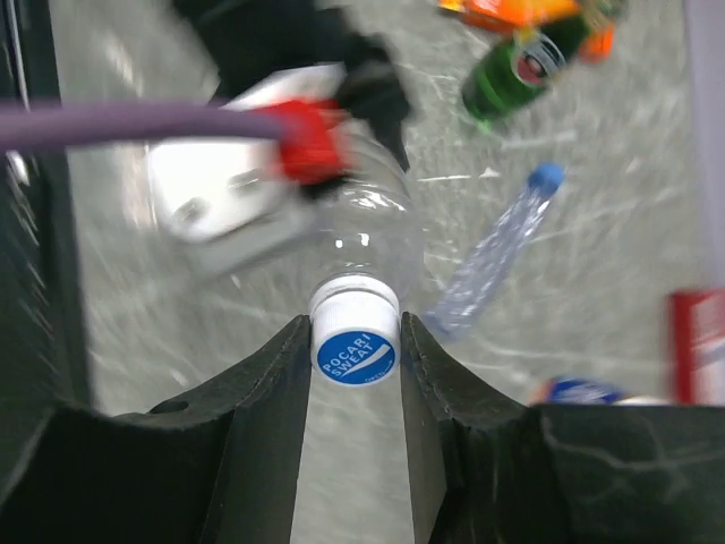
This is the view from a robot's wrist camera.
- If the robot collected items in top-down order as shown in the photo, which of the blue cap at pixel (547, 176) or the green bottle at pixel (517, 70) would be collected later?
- the blue cap
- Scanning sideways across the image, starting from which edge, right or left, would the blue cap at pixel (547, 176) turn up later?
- left
